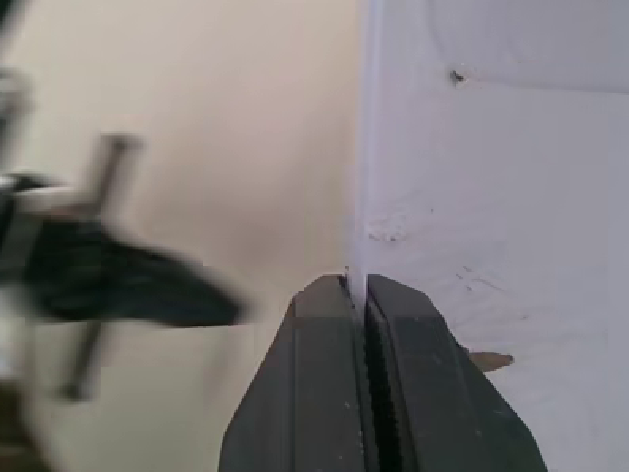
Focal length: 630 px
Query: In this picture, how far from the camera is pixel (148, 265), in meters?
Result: ~0.253 m
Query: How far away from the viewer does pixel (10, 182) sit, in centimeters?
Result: ~22.7 cm
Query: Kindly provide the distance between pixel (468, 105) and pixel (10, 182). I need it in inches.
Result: ~7.2 in
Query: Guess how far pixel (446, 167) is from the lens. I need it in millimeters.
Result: ~107 mm
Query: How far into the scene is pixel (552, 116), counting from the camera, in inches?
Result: ~4.4 in
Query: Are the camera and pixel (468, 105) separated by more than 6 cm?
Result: yes
